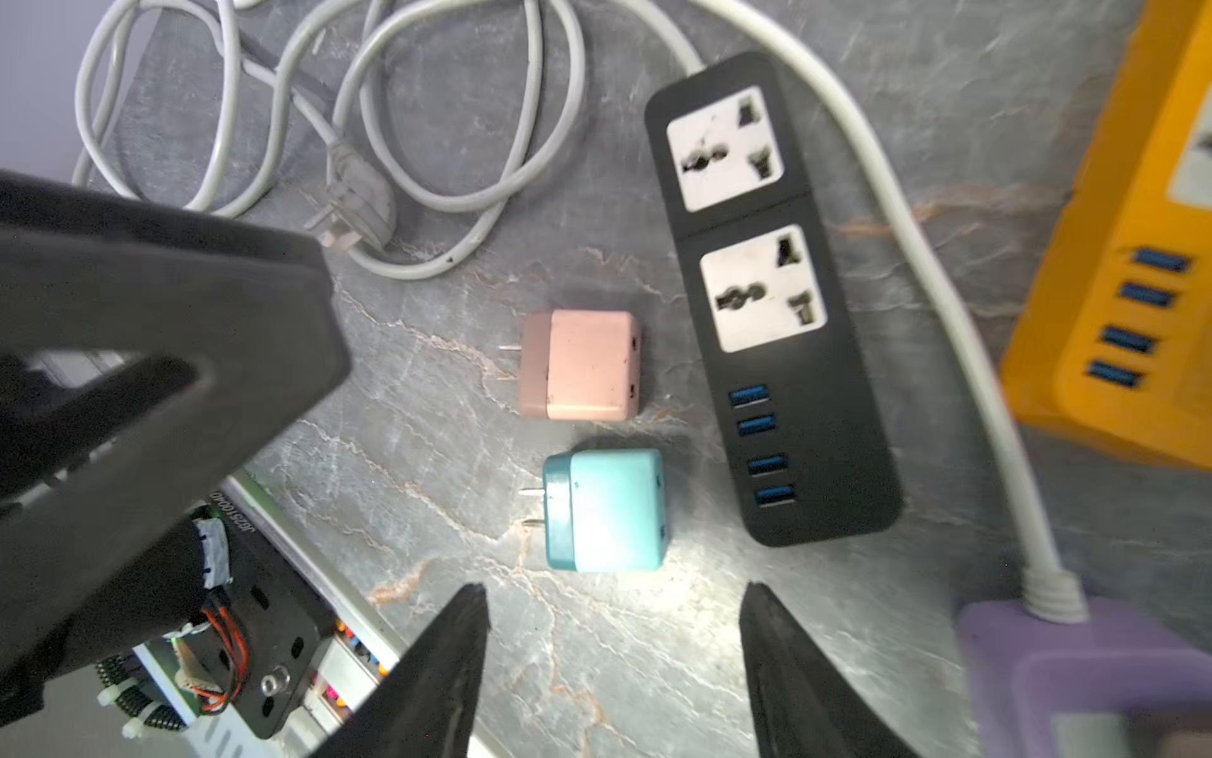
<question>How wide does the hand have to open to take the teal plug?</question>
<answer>The real-world width of the teal plug is close to 1.8 inches.</answer>
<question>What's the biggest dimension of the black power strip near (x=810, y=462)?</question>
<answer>The longest side of the black power strip near (x=810, y=462) is approximately 6.2 inches.</answer>
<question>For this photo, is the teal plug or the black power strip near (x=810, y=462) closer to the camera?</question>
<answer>Of the black power strip near (x=810, y=462) and the teal plug, the one nearer the lens is the black power strip.</answer>
